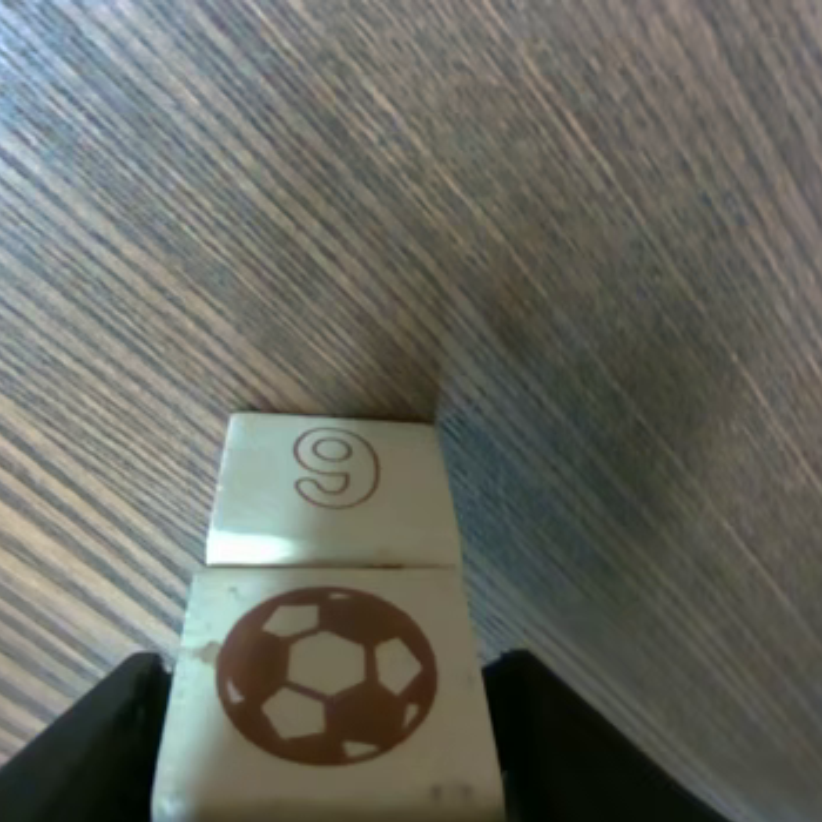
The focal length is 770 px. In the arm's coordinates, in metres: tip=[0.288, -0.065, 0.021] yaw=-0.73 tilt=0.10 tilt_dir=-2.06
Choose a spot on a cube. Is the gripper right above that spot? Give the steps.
Cube: at (327, 729)
Going straight down, the gripper lands at: (327, 520)
Offset right in the picture ≈ 0.000 m
Offset up in the picture ≈ 0.020 m, ignoring height (the point only appears below the landing spot because of the viewpoint)
Picture right, in the arm's axes = (cos(yaw), sin(yaw)) = (cos(-0.73), sin(-0.73)) = (0.745, -0.667)
Picture up, in the arm's axes = (-sin(yaw), cos(yaw)) = (0.667, 0.745)
Move = offset right · picture right + offset up · picture up = 0.000 · (0.745, -0.667) + 0.020 · (0.667, 0.745) = (0.013, 0.015) m
Target = tip + move = (0.288, -0.065) + (0.013, 0.015) = (0.301, -0.050) m
Distance to move = √(0.013² + 0.015²) = 0.01985 m
Lined up (within 0.02 m)? 0.01985 < 0.02, so yes
